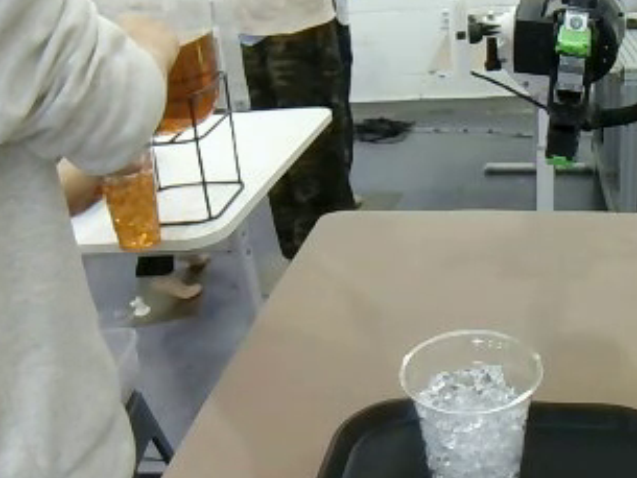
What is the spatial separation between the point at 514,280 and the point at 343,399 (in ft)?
0.835

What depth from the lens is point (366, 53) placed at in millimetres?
4405

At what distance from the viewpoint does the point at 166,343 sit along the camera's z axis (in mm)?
2407

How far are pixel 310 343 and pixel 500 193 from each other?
2.578 metres

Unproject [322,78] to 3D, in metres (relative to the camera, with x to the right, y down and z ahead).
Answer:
(0.003, -0.517, 2.402)

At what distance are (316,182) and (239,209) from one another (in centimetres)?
151.1

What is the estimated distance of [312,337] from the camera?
726 millimetres

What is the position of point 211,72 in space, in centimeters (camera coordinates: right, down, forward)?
(-14.6, -22.3, 99.1)

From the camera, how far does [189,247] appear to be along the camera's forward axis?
0.963 m

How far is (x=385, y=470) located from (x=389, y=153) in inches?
128.96

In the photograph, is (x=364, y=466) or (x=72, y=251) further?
(x=72, y=251)

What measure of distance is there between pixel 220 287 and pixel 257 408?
2.071 meters

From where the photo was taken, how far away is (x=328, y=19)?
2.359 meters

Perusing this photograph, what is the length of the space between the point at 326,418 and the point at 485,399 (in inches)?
6.86

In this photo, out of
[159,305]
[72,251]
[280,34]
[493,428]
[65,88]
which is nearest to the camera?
[493,428]

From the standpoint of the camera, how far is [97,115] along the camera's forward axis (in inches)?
21.16

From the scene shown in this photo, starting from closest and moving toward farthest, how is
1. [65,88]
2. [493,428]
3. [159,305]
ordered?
1. [493,428]
2. [65,88]
3. [159,305]

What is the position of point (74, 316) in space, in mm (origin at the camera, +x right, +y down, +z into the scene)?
(-205, 59, 606)

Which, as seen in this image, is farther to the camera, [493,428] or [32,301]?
[32,301]

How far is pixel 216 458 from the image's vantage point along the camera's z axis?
0.582 m

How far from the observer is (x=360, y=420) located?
0.578 m

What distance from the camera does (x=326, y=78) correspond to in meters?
2.410

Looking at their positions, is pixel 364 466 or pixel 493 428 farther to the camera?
pixel 364 466
